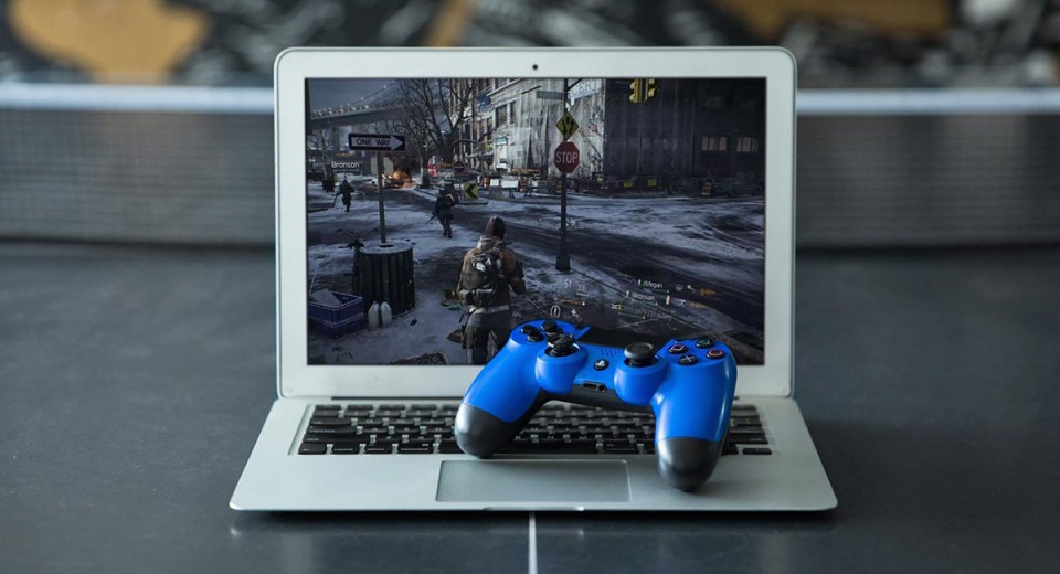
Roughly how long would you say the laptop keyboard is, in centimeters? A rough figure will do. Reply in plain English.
Roughly 27 centimetres.
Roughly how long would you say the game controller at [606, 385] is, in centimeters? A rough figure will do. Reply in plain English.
Roughly 15 centimetres.
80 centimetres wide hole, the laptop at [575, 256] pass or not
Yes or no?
yes
